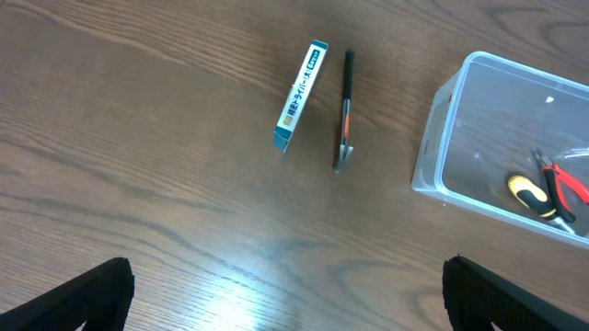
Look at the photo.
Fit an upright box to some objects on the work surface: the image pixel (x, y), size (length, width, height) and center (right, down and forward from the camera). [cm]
1. black pen: [345, 150], [18.6, 1.8, 6.2], [7.4, -8.5, 41.5] cm

